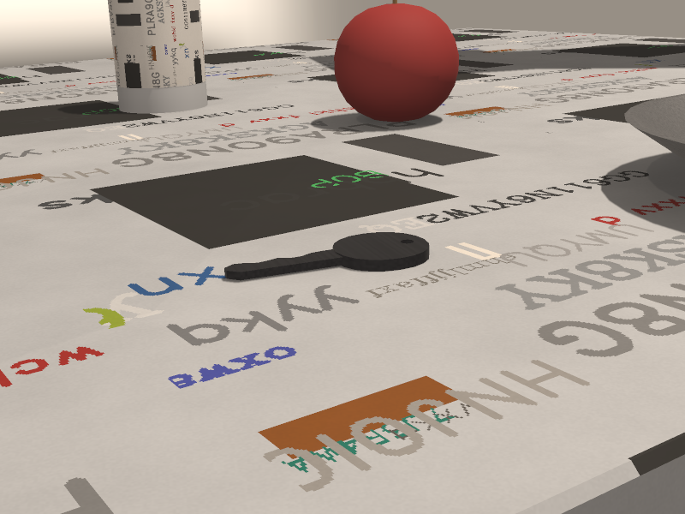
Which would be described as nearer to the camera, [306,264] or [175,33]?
[306,264]

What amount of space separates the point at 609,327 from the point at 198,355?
9.2 cm

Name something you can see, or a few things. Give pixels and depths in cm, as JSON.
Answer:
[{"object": "key", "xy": [345, 255], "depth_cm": 25.8}]

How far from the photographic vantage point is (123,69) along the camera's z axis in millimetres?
557

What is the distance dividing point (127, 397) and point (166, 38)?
0.399 meters

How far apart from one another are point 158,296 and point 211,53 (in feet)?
2.462

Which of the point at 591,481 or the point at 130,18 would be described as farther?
the point at 130,18

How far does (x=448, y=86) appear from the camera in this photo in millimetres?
477

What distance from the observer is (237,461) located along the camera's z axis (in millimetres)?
159

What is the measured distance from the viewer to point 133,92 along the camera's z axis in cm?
55.7

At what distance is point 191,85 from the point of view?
1.847 ft

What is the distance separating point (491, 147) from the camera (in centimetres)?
41.8

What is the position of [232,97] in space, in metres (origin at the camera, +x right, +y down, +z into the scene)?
(-0.073, -0.106, 0.617)

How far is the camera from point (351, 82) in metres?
0.473

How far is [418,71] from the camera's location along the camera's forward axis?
1.514 feet

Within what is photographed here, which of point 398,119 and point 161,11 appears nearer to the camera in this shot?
point 398,119

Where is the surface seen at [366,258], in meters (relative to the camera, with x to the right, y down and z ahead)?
(0.007, 0.000, 0.255)

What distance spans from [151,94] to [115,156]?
0.442 ft
